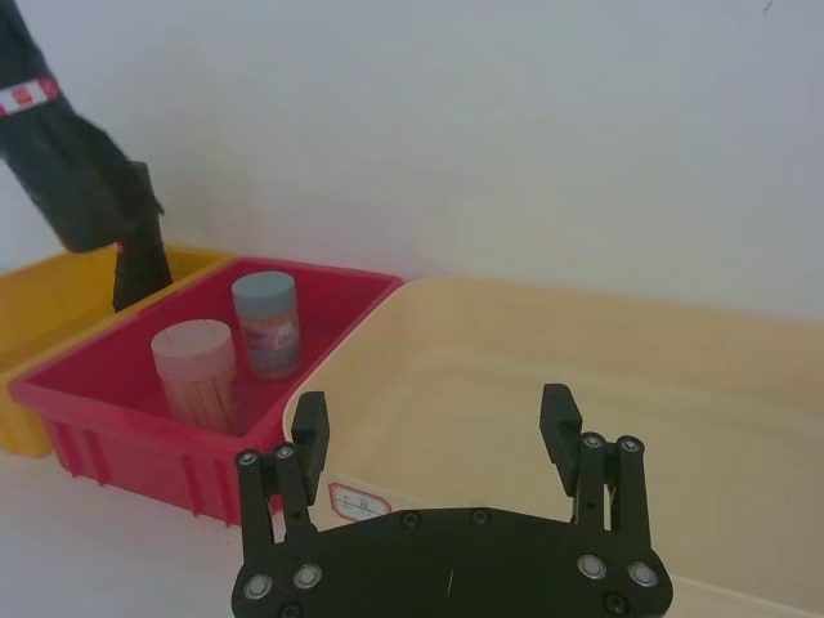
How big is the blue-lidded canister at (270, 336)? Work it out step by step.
True span ≈ 8.8 cm
Edge pixels: (261, 272), (276, 378)
Span in the image = √((276 − 261)² + (378 − 272)²) = 107 px
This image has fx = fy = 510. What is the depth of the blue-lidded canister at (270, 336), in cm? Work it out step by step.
Depth = focal length × true span / span in the image = 510 × 8.8 / 107 = 41.9 cm
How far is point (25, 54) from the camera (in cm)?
25.1
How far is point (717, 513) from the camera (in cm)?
30.5
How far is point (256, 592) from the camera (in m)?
0.102
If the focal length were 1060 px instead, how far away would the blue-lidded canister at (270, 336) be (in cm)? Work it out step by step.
Depth = focal length × true span / span in the image = 1060 × 8.8 / 107 = 87.2 cm
